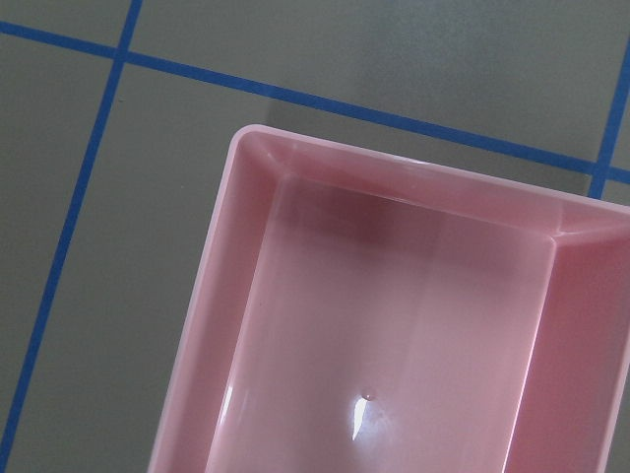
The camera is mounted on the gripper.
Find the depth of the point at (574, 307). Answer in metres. Estimated at 0.308 m.
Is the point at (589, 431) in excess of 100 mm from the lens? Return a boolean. true
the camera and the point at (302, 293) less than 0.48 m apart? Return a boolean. true
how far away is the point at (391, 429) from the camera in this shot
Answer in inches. Estimated at 13.9 in.
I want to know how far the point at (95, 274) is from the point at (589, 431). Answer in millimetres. 374 mm or so.
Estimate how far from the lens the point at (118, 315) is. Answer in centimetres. Estimated at 38.3 cm.
